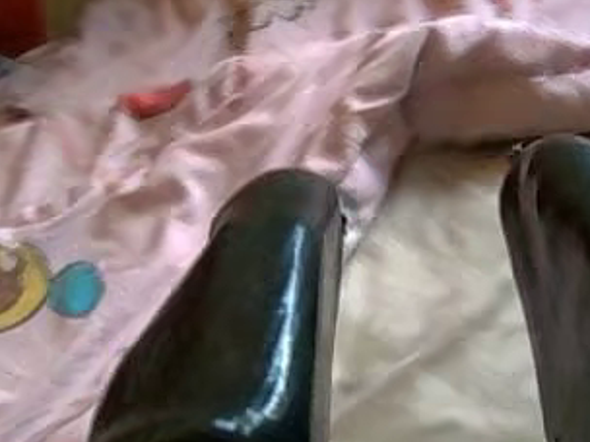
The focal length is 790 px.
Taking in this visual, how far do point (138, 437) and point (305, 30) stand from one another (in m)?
0.739

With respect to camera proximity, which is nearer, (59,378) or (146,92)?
(59,378)

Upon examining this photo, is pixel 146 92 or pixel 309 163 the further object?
pixel 146 92

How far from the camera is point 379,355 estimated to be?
47.9 centimetres

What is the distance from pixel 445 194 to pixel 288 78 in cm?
15.5

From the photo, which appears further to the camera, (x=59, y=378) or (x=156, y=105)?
(x=156, y=105)

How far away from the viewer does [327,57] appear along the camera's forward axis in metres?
0.649

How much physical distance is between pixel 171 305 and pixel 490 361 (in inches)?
16.30

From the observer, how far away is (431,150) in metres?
0.634

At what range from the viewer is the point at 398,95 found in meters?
0.585

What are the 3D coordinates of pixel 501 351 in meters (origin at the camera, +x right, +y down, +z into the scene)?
(0.128, 0.082, 0.466)

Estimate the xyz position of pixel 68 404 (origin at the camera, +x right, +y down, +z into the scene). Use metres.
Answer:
(-0.130, 0.108, 0.467)

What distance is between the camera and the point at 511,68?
602 millimetres

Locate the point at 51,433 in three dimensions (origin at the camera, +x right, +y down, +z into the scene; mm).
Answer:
(-136, 121, 453)

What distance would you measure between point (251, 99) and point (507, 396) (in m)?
0.312

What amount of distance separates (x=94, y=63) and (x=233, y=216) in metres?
0.765

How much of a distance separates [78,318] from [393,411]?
0.213m

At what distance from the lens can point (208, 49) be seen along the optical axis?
0.802 m

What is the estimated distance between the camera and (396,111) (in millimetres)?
596

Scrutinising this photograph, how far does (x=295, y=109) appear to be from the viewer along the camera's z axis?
0.614 meters

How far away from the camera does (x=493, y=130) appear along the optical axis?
61.8 cm
